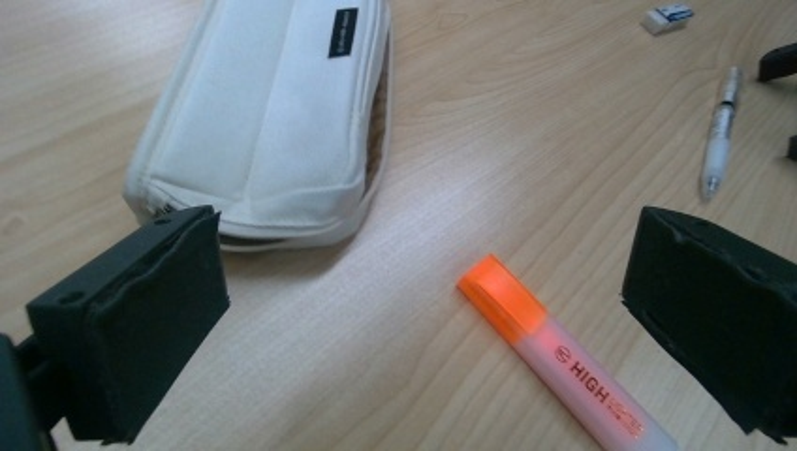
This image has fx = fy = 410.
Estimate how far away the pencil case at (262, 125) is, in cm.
21.6
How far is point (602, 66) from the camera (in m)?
0.31
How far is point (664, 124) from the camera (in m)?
0.29
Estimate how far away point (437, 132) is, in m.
0.26
